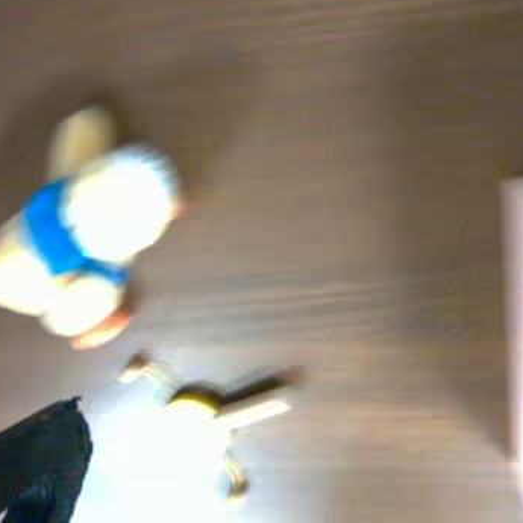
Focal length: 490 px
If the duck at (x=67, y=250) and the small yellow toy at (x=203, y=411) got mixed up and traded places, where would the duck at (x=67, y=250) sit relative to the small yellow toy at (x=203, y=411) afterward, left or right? right
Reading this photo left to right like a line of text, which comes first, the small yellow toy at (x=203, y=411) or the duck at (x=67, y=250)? the duck
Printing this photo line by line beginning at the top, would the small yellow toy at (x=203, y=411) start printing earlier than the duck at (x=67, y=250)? no
